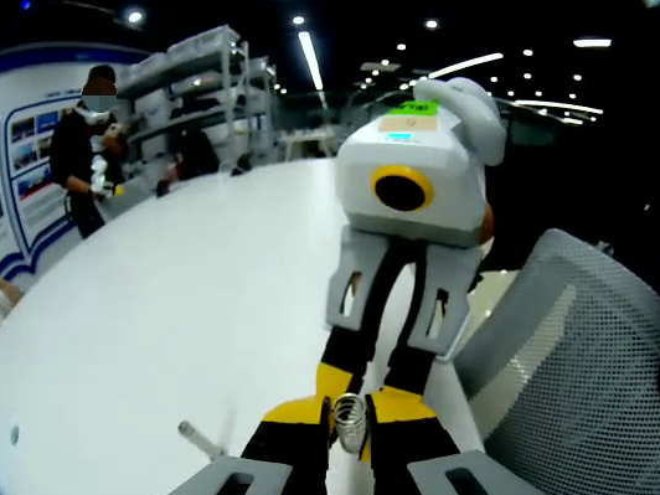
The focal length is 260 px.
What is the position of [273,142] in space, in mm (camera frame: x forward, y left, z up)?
(3210, 742, 1390)

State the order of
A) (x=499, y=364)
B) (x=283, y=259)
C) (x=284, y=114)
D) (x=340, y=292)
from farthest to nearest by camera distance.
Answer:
(x=284, y=114) > (x=283, y=259) > (x=499, y=364) > (x=340, y=292)

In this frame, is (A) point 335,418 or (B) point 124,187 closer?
(A) point 335,418

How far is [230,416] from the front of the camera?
0.188m

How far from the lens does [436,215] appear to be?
0.114 m

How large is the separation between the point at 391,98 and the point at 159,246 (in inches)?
213.97

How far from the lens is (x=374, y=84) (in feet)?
15.081

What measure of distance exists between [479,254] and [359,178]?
76 millimetres

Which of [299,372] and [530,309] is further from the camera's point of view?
[299,372]

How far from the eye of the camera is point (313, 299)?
33.5 cm

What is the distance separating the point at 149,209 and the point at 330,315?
1180 mm

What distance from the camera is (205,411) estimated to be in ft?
0.626

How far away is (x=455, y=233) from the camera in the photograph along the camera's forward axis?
0.396 ft

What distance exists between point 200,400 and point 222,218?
54.6cm

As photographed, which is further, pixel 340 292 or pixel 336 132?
pixel 336 132

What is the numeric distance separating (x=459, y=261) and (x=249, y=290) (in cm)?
30.5

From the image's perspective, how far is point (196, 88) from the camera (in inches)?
98.47

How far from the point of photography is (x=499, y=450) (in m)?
0.145

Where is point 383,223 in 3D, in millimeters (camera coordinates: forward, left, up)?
(139, -29, 13)

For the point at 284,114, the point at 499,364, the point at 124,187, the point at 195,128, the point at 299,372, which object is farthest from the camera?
the point at 284,114

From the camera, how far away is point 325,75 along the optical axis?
4399 millimetres

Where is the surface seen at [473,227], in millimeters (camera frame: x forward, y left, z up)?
(111, -67, 11)

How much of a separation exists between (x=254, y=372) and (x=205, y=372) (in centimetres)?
5.8
